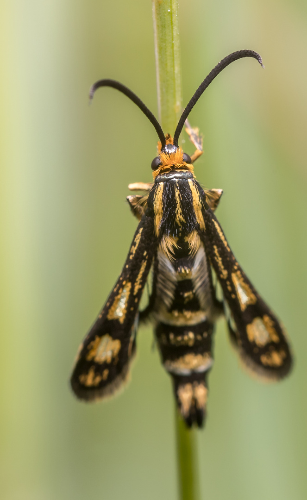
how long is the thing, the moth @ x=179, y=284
1.3 centimeters
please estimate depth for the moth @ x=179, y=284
2.4 centimeters
